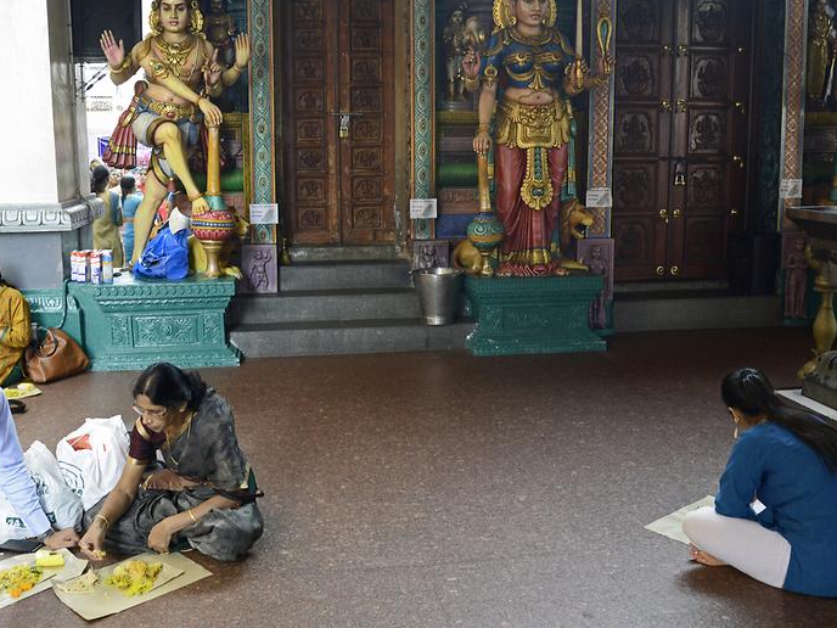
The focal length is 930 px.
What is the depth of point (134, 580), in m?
3.646
